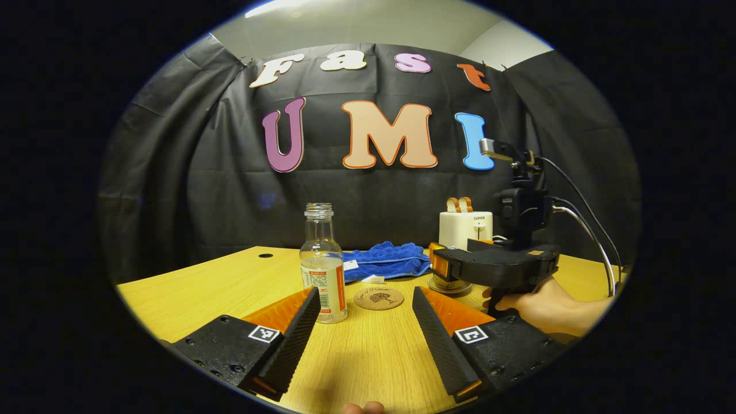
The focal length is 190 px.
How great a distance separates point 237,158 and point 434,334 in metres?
0.876

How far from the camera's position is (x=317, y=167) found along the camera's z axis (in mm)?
636

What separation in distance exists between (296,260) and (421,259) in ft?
1.288

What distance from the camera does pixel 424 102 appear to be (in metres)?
0.602

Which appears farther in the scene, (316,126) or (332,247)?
(316,126)

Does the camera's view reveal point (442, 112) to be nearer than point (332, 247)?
No

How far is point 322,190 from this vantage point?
65.0 cm

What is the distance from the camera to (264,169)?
2.132ft

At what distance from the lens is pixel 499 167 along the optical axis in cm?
60.6

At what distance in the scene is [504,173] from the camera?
23.56 inches

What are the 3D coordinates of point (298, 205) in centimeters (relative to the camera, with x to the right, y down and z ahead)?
(-26.1, -2.2, 66.7)

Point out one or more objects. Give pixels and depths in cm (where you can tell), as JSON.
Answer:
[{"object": "round coaster", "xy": [378, 297], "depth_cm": 30.8}, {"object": "uncapped water bottle", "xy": [324, 269]}]

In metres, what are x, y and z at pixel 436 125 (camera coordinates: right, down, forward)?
(0.274, -0.384, 0.617)

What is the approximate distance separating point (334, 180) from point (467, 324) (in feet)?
2.041

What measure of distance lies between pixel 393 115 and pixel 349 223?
49.3 centimetres

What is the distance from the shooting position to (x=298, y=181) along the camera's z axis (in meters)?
0.649

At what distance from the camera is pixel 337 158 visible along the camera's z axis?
627mm
